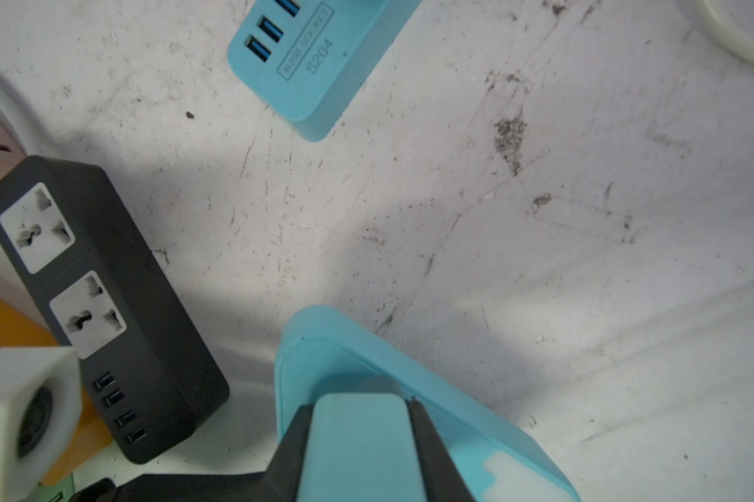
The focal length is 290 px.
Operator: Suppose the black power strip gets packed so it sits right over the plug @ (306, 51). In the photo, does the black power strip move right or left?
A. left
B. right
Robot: B
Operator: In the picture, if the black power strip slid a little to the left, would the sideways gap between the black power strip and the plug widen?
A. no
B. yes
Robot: B
